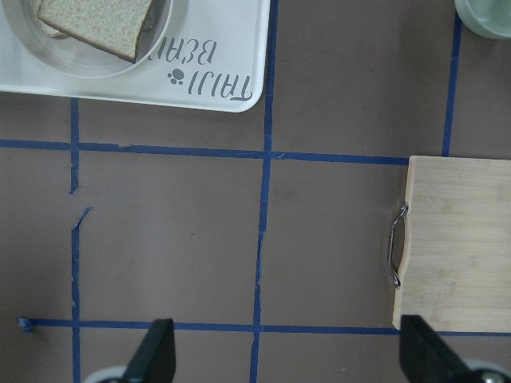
### pointing at the plate at pixel x=69, y=56: required horizontal and vertical move
a. 24.3 cm left, 19.0 cm up
b. 24.3 cm right, 19.0 cm up
c. 24.3 cm left, 19.0 cm down
d. 24.3 cm right, 19.0 cm down
a

### Say whether the arm needs to shift left or right to align with the bread at pixel x=107, y=24.
a. left
b. right
a

### What's the depth of the bread at pixel x=107, y=24 in this frame?
a. 88.4 cm
b. 41.1 cm
b

### need the TCP aimed at the bread at pixel x=107, y=24, camera frame up or down?
a. up
b. down
a

